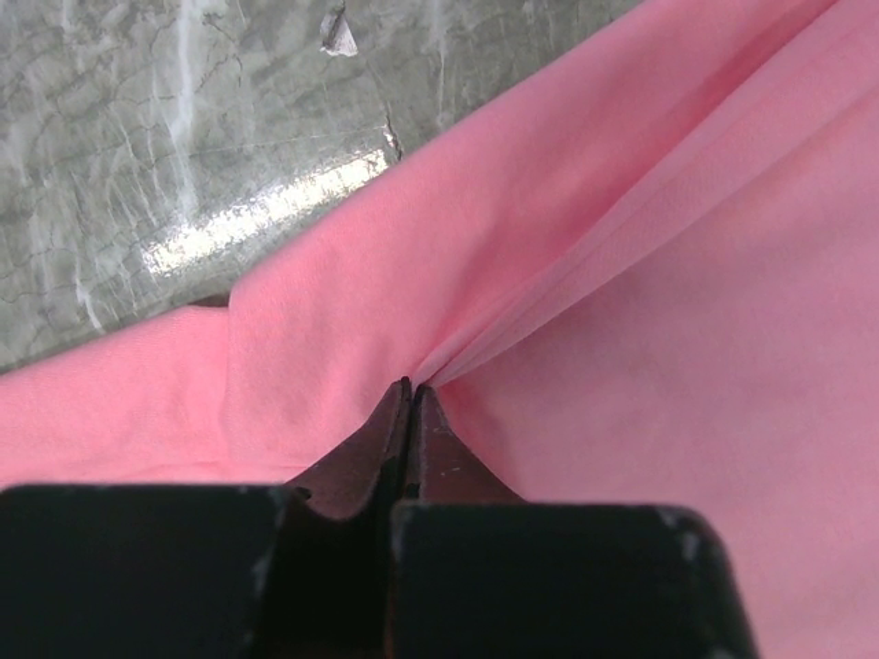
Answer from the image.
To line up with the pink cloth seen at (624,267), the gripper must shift right.
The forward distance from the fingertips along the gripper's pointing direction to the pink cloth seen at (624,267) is 0.03 meters.
